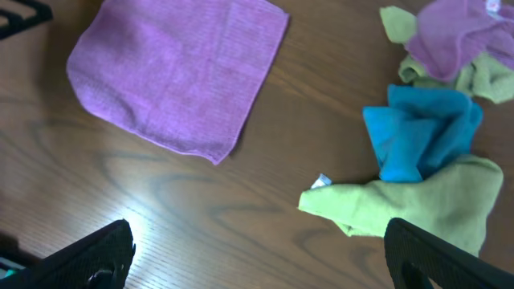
If someone looks at this photo as it is, which side, left or right, should they search for the light green cloth located at (x=445, y=204)? -> right
Was the camera aimed too far left to have the purple cloth located at (x=461, y=32) centred? -> yes
To centre the purple cloth located at (x=461, y=32) in a zoomed-in view, which direction should the view window pan, left or right? -> right
